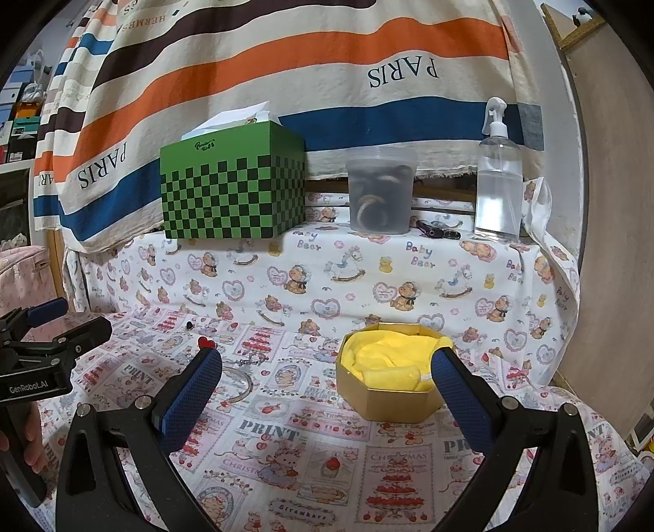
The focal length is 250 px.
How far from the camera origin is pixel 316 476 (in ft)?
0.468

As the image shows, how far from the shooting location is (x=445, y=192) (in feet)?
1.251

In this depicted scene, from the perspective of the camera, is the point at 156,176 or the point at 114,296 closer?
the point at 156,176

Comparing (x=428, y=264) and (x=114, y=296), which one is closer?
(x=428, y=264)

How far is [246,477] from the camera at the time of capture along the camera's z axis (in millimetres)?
135

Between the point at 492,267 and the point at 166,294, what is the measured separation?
0.494 metres

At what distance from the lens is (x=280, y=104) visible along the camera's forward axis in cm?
32.0

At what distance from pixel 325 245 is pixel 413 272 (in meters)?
0.107

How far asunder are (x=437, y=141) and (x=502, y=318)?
25.7cm

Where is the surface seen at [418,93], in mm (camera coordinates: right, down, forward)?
(127, -253, 264)

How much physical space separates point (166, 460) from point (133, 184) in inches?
17.09

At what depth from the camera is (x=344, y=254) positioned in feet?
0.947

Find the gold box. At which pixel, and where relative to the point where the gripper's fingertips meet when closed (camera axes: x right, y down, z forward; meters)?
[393, 399], offset (0.054, 0.066, 0.056)

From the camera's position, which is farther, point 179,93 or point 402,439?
point 179,93

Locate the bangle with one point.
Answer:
[239, 383]

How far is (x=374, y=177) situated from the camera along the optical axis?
27.5 cm

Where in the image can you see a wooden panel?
(605, 205)

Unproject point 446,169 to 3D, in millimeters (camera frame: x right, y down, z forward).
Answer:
(172, -152, 307)

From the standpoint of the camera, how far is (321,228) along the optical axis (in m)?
0.326

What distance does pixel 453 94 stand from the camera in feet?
0.863
